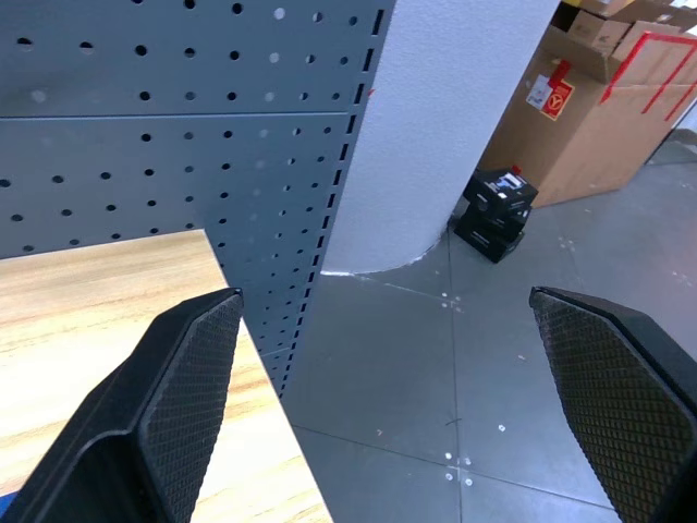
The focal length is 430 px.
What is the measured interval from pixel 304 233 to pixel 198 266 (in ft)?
0.502

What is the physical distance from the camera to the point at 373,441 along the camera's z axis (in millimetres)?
887

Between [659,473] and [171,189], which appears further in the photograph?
[171,189]

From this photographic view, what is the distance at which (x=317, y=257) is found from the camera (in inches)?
19.92

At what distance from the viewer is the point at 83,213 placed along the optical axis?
0.943ft

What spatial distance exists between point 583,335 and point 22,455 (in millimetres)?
242

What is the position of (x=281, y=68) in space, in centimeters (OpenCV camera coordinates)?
(-4.1, -12.8, 28.5)

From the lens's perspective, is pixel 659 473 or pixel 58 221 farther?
pixel 58 221

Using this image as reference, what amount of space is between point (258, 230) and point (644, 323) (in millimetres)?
356

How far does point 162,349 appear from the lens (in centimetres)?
7.0

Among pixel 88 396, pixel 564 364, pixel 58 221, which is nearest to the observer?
pixel 88 396

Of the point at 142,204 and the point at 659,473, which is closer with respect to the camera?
the point at 659,473

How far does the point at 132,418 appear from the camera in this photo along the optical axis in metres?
0.058

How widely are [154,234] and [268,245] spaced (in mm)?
122

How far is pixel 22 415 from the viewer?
0.695ft

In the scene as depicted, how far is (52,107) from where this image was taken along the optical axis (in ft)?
0.755

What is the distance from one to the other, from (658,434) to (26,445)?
0.251m

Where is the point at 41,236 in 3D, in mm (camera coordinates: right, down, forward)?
(-202, -16, 284)

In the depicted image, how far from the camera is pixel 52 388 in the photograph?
0.742 ft

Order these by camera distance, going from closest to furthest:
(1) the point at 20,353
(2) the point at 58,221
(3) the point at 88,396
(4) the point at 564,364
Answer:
(3) the point at 88,396, (4) the point at 564,364, (1) the point at 20,353, (2) the point at 58,221

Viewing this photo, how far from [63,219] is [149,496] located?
0.921ft

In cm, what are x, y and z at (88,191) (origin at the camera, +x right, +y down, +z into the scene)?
(-16.7, -4.6, 27.8)

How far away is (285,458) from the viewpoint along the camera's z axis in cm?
22.8
